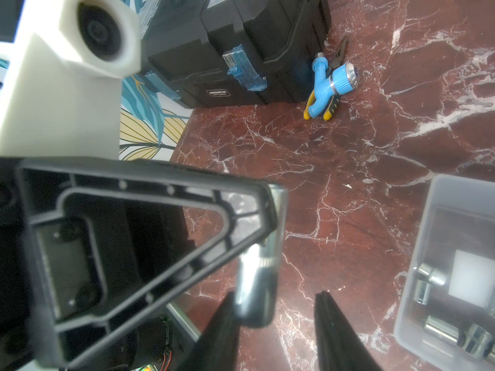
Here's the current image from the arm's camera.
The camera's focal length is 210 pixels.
**Question:** Which direction and how far sideways to align the fingertips with the socket near <261, 273>?
**Answer:** Looks like 0.6 centimetres left.

**Question:** To point the jaws dead-on at the blue hose nozzle near <329, 85>, how much should they move horizontally and vertically in the end effector's frame?
**Answer:** That's 8.2 centimetres right and 6.9 centimetres up.

**Question:** Robot, how far up or down in your own frame do you need to shift to line up with the socket near <261, 273>?
**Answer:** Nudge it 2.8 centimetres up.

**Question:** How far ahead along the tool axis is the blue hose nozzle near <329, 85> from the TCP?
**Answer:** Something like 29.6 centimetres.

